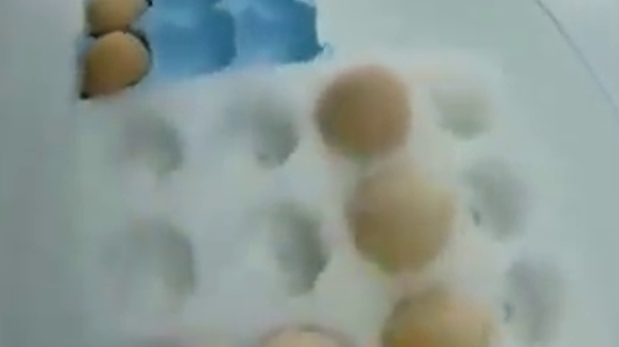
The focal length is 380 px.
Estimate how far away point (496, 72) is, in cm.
23.0
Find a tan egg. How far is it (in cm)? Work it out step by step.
Pixel: (399, 215)
Endpoints: (357, 189), (442, 248)
Apparent size = sqrt((442 - 357)^2 + (248 - 189)^2) = 103 px
Real size: about 4.1 cm
Depth = focal length * real size / apparent size = 380 * 4.1 / 103 = 15.1 cm
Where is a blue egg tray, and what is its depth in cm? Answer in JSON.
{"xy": [229, 9], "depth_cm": 19.3}
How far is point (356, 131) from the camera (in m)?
0.155
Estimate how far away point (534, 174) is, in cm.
17.0
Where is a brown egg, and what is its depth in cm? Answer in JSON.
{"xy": [118, 59], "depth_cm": 16.5}
